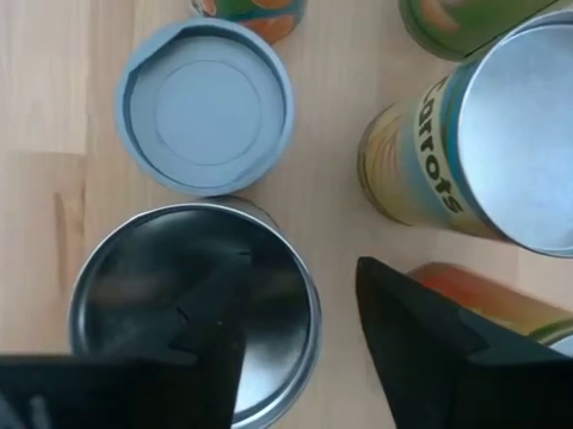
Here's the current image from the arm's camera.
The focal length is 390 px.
1. Between the end can at (x=149, y=257) and the spot at pixel (x=506, y=190), what's the distance (cm)? Leave out the unit.
10.4
2. closer to camera: the end can at (x=149, y=257) or the spot at pixel (x=43, y=216)?
end can at (x=149, y=257)
3. hey which is further back, the spot at pixel (x=61, y=329) or the spot at pixel (x=165, y=265)
spot at pixel (x=61, y=329)
4. Tell me how far into the scene the spot at pixel (x=285, y=112) sits, measured from the camera. Report lengths in cm. Leave out the unit.
14.7
5. Which is nearer to the camera, would you say: the spot at pixel (x=379, y=31) or the spot at pixel (x=506, y=190)?
spot at pixel (x=506, y=190)
6. Find the depth of the spot at pixel (x=460, y=385). Report lengths in cm. Leave out the unit.
6.3
7. Using depth, how far is the spot at pixel (x=165, y=265) from the spot at pixel (x=61, y=329) (cm)? Leave out the unit.
17.7
